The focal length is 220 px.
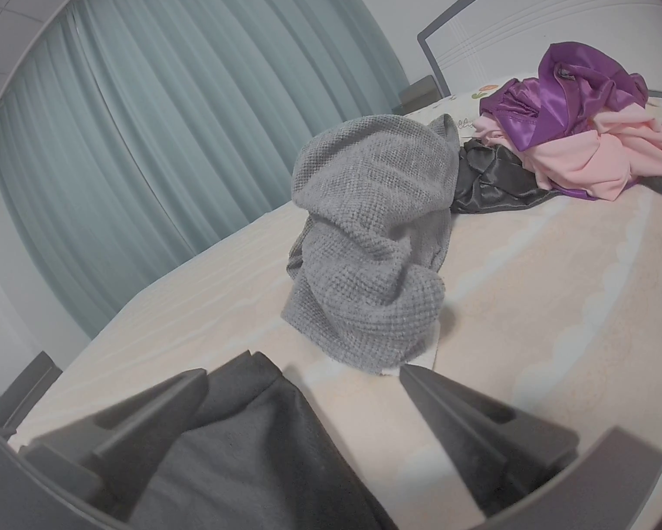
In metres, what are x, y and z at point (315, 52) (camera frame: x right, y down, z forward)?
(-0.045, -1.214, 0.982)

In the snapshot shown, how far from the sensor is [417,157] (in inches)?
7.20

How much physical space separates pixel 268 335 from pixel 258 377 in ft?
0.22

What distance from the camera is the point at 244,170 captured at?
1.17 m

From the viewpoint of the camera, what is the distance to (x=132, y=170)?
997mm

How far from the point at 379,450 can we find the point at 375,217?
0.12 m

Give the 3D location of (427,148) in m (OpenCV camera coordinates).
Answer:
(0.093, -0.107, 0.191)

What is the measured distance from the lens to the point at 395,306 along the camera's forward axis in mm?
99

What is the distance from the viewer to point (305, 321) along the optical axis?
14.0cm

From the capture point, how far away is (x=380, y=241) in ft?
0.36

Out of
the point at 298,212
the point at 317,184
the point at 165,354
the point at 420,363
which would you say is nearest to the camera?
the point at 420,363

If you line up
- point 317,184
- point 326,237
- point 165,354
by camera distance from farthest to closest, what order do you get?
point 165,354
point 317,184
point 326,237

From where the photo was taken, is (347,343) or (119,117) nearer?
(347,343)

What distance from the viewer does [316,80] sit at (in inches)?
41.41

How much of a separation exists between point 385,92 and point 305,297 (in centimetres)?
155.4

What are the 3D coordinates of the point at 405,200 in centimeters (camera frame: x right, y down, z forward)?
(5.1, -4.3, 14.7)

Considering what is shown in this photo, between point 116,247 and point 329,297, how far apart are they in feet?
6.01

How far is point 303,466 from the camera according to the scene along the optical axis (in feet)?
0.25

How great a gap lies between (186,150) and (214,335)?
1306 mm

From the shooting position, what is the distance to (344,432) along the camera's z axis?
0.10m

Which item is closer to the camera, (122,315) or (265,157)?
(122,315)

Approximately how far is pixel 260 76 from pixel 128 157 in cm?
95.1

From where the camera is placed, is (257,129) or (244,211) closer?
(257,129)
